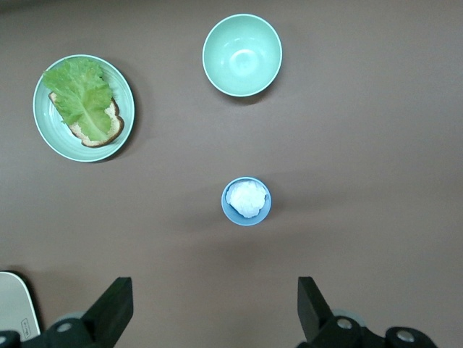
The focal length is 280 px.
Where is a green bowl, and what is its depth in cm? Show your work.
Position in the image: (241, 50)
Endpoints: (202, 55), (281, 55)
Apparent size = 281 - 202 = 79 px
Physical size ~ 13.6 cm
Depth = focal length * physical size / apparent size = 280 * 13.6 / 79 = 48.2 cm
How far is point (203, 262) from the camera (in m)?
0.566
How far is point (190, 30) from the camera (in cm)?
51.9
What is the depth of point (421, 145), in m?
0.512
